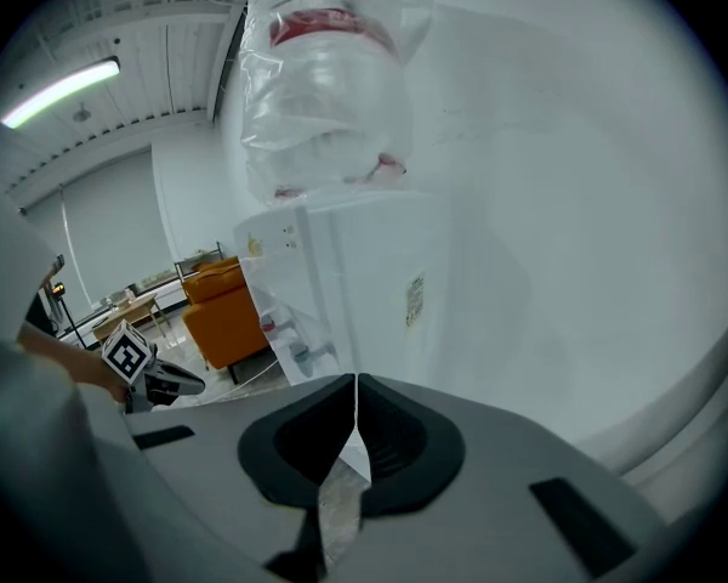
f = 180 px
Input: how far away is the point at x=210, y=228 from the camera in this shot
Output: About 206.8 cm.
Input: What is the distance between the camera and the point at x=245, y=311?
Output: About 88.1 cm.
Input: Which of the point at x=466, y=369 and the point at x=256, y=328 is the camera farther from?
Output: The point at x=256, y=328.
Input: Calculate the distance from the point at x=374, y=213 to the point at x=449, y=179.
Output: About 26.3 cm.
Input: How far into the scene is the point at x=374, y=213, counting from the camera?
Output: About 13.0 cm.
Input: camera to the point at x=449, y=179 distance pls
Output: About 28.8 cm.
Input: More than 82 cm between the camera and the point at x=471, y=396?
Output: No.
